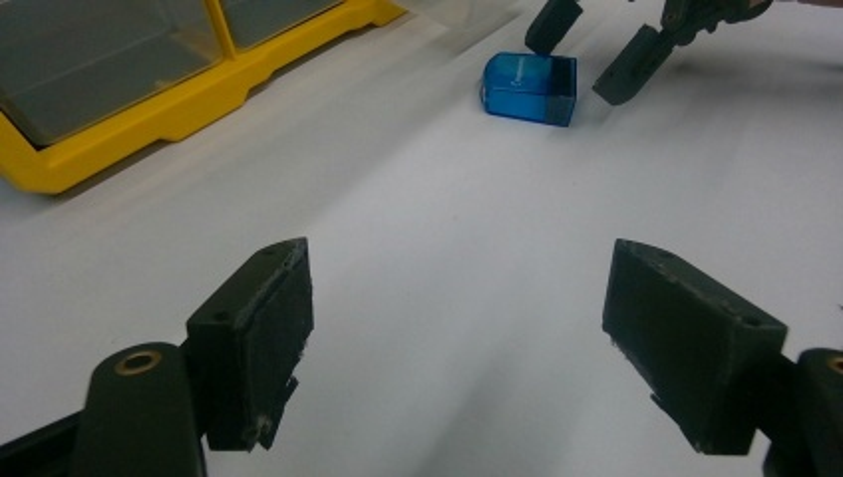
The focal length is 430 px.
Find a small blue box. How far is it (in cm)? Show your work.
Pixel: (527, 92)
Edge pixels: (484, 83), (575, 93)
Size in the image = sqrt((575 - 484)**2 + (93 - 83)**2) = 92 px
Real size ~ 5.6 cm
Distance from the camera = focal length * real size / size in the image = 430 * 5.6 / 92 = 26.2 cm
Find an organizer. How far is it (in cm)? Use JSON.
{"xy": [128, 72], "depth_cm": 24.1}
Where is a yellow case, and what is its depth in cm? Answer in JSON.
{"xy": [168, 116], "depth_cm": 25.3}
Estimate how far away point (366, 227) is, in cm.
22.5
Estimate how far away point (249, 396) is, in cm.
6.8
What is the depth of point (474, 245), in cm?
21.9
